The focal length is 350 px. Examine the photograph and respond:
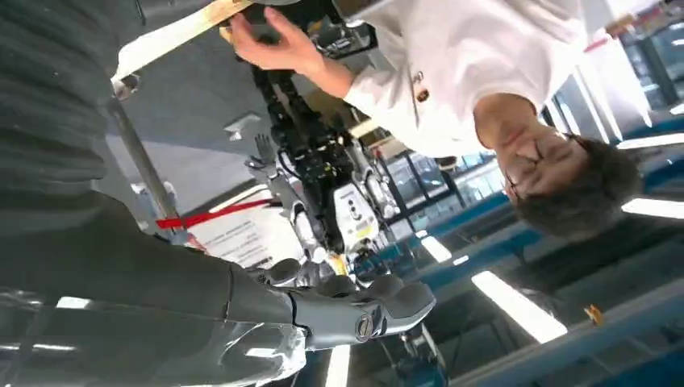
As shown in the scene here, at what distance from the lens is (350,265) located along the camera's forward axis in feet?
7.34

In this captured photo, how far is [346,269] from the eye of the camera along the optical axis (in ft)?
7.17

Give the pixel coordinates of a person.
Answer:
(451,65)
